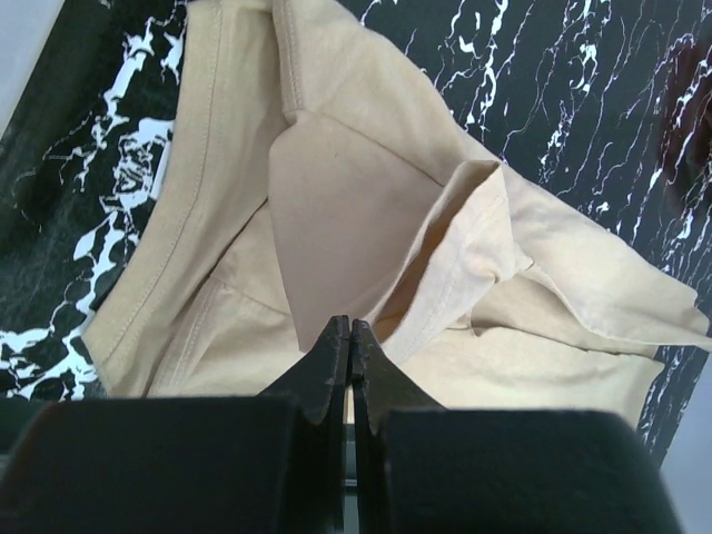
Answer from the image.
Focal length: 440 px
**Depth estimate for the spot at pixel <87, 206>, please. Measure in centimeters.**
21.0 centimeters

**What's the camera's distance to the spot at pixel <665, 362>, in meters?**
0.622 meters

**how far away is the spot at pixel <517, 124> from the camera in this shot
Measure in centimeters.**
35.3 centimeters

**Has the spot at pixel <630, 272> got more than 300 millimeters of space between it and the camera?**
yes

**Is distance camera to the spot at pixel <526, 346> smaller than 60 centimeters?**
yes

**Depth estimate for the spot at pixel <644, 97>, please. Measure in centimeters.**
44.1 centimeters

